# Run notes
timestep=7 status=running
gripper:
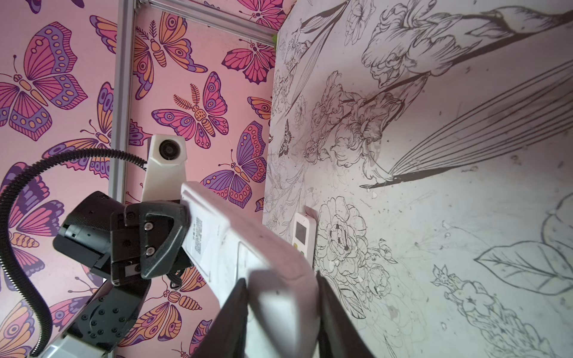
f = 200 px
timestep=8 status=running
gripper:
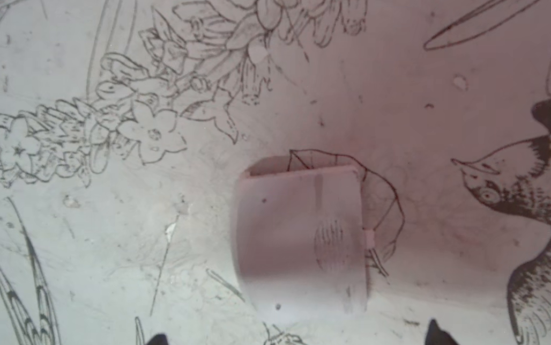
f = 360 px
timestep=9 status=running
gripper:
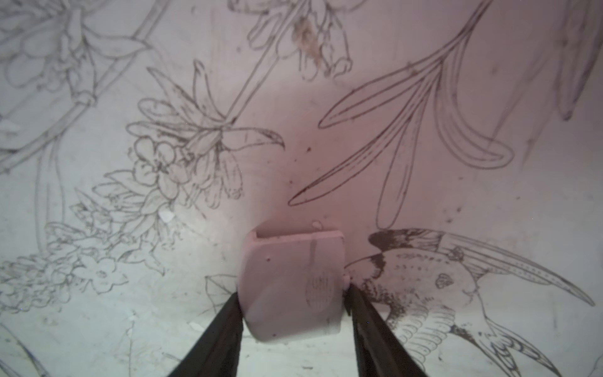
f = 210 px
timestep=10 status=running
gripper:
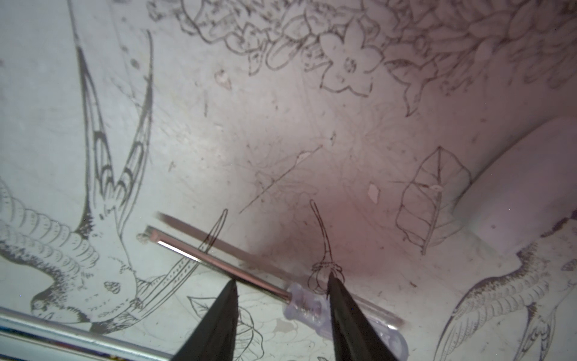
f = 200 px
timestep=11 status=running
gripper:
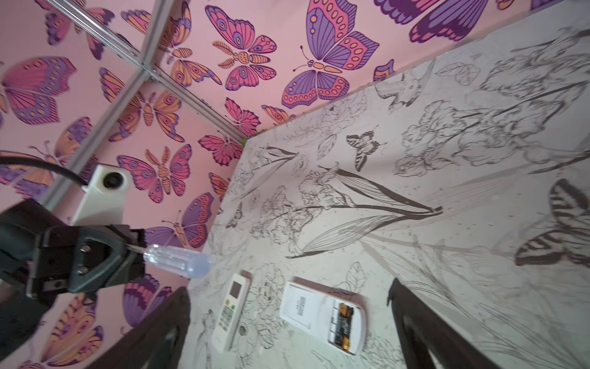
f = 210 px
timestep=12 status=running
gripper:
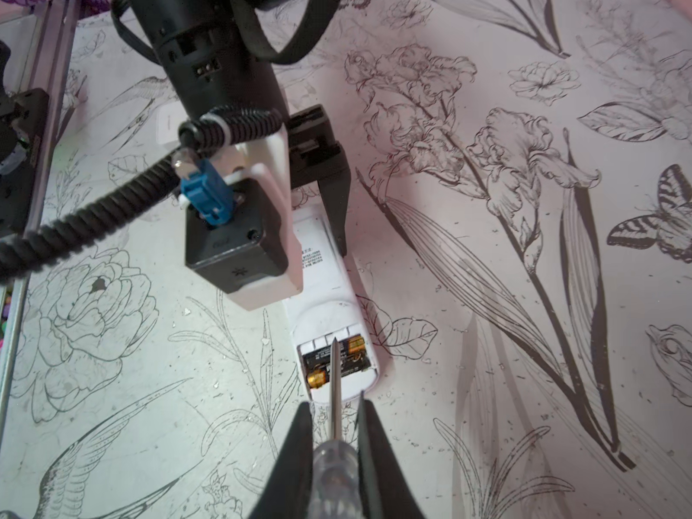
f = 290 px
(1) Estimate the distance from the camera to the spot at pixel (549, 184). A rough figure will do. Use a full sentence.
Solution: The spot at pixel (549, 184) appears at a camera distance of 0.26 m.
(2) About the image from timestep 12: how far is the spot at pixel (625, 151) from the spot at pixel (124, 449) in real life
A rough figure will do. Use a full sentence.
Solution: The vector from the spot at pixel (124, 449) to the spot at pixel (625, 151) has a length of 0.47 m.
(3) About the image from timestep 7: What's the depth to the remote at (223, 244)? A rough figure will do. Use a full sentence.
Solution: The camera depth at the remote at (223, 244) is 0.11 m.
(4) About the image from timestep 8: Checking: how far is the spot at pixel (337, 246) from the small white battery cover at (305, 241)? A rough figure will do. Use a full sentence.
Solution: The spot at pixel (337, 246) and the small white battery cover at (305, 241) are 0.01 m apart.
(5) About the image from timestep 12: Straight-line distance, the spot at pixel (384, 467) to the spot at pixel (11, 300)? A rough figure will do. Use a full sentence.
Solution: distance from the spot at pixel (384, 467) to the spot at pixel (11, 300) is roughly 0.38 m
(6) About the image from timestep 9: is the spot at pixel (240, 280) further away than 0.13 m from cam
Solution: nope
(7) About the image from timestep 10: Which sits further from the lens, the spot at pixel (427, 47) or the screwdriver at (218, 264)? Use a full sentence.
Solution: Measured from the camera, the farther of the screwdriver at (218, 264) and the spot at pixel (427, 47) is the screwdriver at (218, 264).
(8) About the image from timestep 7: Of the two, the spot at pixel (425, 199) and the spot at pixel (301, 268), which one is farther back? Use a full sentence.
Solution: Between the spot at pixel (425, 199) and the spot at pixel (301, 268), the more distant from the lens is the spot at pixel (425, 199).
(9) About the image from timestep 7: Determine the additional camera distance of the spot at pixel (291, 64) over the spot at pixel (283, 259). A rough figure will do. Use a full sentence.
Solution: Subtracting the depth of the spot at pixel (283, 259) from that of the spot at pixel (291, 64) gives 0.38 m.
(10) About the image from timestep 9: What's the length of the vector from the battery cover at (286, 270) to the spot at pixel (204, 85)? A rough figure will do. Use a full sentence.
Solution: The battery cover at (286, 270) and the spot at pixel (204, 85) are 0.07 m apart.
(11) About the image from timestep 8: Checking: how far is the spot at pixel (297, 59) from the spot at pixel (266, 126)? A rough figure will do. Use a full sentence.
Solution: Going straight from the spot at pixel (297, 59) to the spot at pixel (266, 126) covers 0.02 m.
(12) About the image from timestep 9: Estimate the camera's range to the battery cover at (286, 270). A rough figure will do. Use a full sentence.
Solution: Looking through the camera, the battery cover at (286, 270) is about 0.08 m away.
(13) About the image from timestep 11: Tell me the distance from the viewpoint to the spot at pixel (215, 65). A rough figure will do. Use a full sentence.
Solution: The camera depth at the spot at pixel (215, 65) is 0.61 m.
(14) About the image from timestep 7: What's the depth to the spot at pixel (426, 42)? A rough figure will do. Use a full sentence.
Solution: The camera is separated from the spot at pixel (426, 42) by 0.18 m.
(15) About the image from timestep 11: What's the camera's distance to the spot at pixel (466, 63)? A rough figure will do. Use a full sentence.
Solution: Relative to the camera, the spot at pixel (466, 63) sits at a depth of 0.33 m.
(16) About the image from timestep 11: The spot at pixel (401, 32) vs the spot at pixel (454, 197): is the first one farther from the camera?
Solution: yep
